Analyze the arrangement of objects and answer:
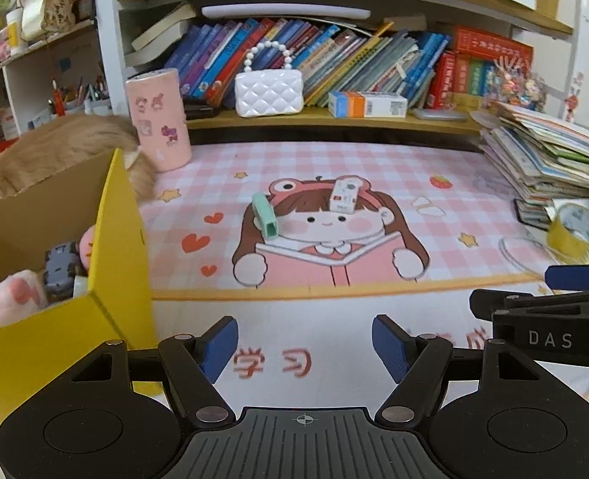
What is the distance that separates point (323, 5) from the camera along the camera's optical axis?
0.455 meters

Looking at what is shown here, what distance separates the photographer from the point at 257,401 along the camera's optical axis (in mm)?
206

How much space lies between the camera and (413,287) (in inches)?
11.24

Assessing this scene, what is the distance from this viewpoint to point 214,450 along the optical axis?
0.048m

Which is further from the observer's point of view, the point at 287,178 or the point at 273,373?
the point at 287,178

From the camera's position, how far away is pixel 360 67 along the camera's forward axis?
54.3 centimetres

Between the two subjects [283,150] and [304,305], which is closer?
[304,305]

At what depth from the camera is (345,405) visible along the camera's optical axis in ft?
0.662

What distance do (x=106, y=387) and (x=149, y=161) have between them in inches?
18.60

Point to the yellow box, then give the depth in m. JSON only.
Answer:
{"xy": [122, 249], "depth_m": 0.219}

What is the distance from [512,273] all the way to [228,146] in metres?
0.490

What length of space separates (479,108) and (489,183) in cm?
30.5

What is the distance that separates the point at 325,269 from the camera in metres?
0.308

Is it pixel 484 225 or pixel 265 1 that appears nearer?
pixel 484 225

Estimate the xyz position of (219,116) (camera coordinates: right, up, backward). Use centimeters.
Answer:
(-14.6, 23.5, -56.7)

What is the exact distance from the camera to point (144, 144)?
45.4cm

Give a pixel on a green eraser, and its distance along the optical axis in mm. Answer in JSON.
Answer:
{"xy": [265, 214], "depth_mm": 342}

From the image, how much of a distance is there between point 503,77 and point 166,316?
0.696 metres

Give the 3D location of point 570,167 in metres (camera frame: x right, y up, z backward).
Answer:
(0.412, 0.111, -0.330)
